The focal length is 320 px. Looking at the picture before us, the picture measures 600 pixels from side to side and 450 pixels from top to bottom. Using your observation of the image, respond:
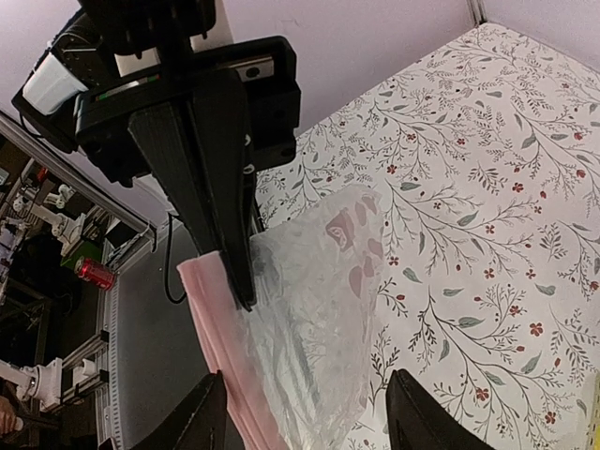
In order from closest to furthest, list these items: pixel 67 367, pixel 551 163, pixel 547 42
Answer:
pixel 551 163 → pixel 547 42 → pixel 67 367

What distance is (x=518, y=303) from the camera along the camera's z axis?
0.309m

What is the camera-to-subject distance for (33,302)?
255.1 centimetres

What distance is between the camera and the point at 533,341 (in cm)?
27.8

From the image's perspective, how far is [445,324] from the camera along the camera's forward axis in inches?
13.62

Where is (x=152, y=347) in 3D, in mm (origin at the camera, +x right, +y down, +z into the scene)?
(-309, 257, 581)

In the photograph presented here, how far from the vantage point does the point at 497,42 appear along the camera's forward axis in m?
0.530

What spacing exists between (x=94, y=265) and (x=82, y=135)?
0.808 m

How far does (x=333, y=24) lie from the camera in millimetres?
576

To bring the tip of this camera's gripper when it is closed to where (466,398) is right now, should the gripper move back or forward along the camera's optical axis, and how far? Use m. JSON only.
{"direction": "forward", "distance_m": 0.195}

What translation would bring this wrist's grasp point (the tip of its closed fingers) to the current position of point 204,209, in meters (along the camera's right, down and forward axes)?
(-0.034, -0.057, 0.013)

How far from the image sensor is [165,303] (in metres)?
0.629

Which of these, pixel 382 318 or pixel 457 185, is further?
pixel 457 185

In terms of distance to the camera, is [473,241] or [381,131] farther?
[381,131]

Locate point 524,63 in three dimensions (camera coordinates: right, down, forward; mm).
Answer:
(439, -315, 467)

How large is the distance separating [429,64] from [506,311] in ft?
1.746

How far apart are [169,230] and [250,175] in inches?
25.83

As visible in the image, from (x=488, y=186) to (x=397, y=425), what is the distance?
418mm

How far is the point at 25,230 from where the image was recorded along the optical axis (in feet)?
8.183

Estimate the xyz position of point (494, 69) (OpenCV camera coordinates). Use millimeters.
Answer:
(379, -302, 499)

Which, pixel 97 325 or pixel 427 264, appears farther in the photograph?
pixel 97 325

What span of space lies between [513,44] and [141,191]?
36.30 inches

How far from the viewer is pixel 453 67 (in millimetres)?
558

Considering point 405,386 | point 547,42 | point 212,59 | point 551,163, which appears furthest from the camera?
point 547,42

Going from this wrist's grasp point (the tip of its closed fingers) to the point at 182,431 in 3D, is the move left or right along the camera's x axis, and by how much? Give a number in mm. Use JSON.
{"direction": "left", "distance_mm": 29}

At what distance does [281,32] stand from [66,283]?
355.8 cm

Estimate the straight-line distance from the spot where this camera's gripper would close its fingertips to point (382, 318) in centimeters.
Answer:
32.4
